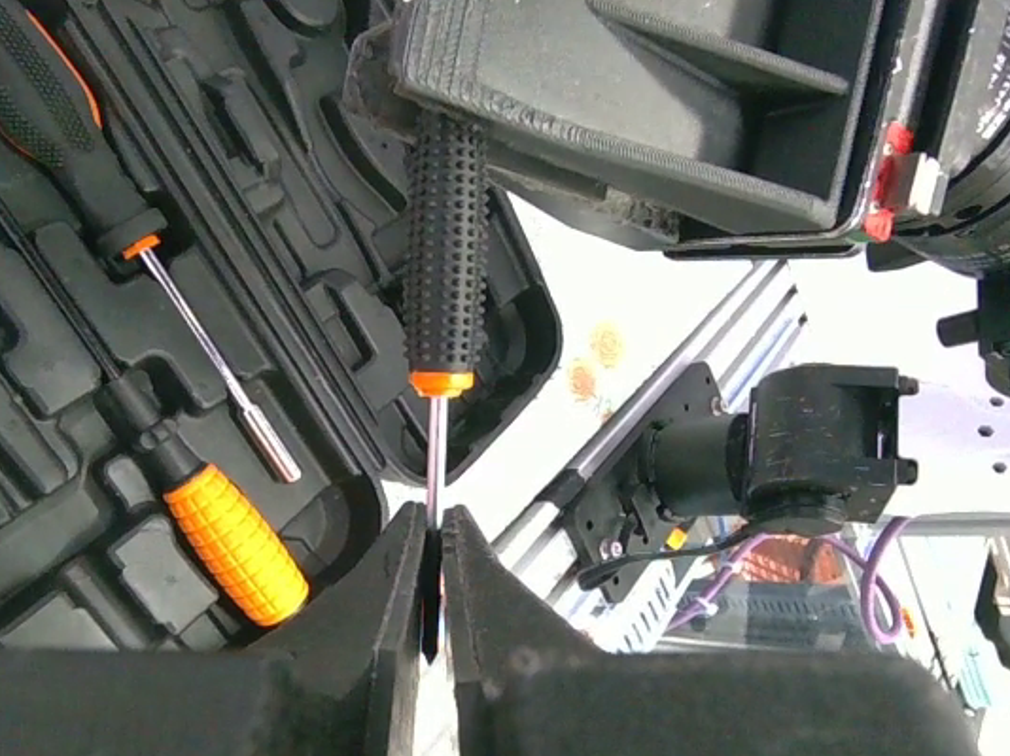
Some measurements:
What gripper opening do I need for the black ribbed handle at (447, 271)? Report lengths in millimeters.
13mm
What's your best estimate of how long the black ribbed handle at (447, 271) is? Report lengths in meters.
Around 0.040m, longest side.
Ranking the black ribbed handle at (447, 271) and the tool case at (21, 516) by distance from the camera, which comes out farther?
I think the tool case.
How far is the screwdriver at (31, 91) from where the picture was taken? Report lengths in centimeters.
The camera is 22.9cm from the screwdriver at (31, 91).
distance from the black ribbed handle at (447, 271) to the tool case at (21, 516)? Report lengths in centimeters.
My estimate is 18.6cm.
